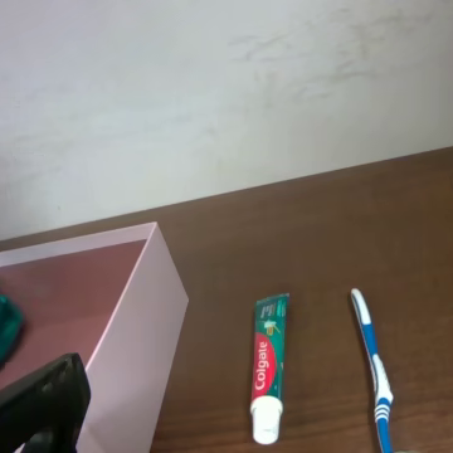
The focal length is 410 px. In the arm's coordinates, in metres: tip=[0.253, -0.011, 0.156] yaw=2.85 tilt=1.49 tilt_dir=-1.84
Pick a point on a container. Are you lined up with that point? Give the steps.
Container: at (155, 308)
Going straight down, the gripper lands: below the picture
Offset right in the picture ~ -0.129 m
Offset up in the picture ~ 0.182 m
Picture right, in the arm's axes = (cos(yaw), sin(yaw)) = (cos(2.85), sin(2.85)) = (-0.958, 0.287)
Picture up, in the arm's axes = (-sin(yaw), cos(yaw)) = (-0.287, -0.958)
Move = offset right * picture right + offset up * picture up = -0.129 * (-0.958, 0.287) + 0.182 * (-0.287, -0.958) = (0.071, -0.211) m
Target = tip + move = (0.253, -0.011) + (0.071, -0.211) = (0.324, -0.222) m
Length of the move = sqrt(0.071**2 + (-0.211)**2) = 0.223 m
Lined up (within 0.02 m)? 0.223 >= 0.02, so no
